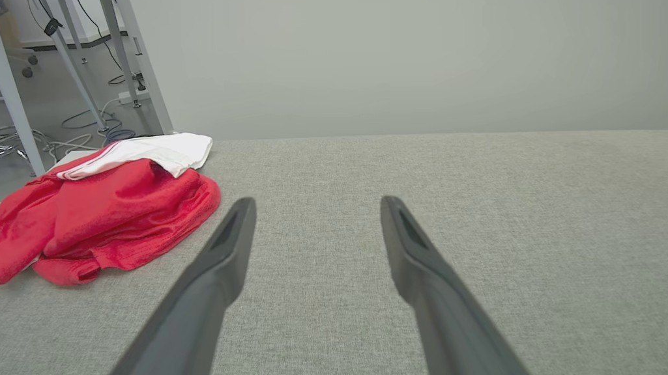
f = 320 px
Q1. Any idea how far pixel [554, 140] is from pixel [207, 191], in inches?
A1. About 18 in.

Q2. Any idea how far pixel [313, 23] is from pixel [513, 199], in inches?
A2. About 17 in.

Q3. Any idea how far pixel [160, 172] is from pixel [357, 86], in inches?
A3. About 17 in.

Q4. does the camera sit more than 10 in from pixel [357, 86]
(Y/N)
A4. Y.

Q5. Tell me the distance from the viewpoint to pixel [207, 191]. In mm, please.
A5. About 316 mm.

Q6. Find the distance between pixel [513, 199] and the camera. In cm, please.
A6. About 33 cm.

